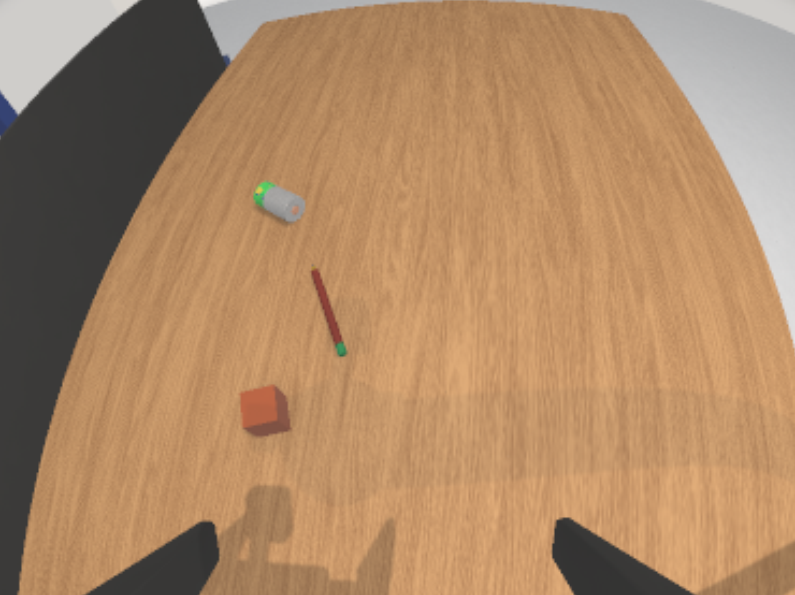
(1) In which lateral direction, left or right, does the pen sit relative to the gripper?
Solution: left
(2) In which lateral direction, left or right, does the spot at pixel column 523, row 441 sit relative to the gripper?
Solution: right
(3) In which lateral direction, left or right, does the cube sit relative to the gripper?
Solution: left
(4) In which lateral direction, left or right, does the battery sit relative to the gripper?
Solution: left
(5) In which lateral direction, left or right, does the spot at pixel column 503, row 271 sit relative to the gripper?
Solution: right
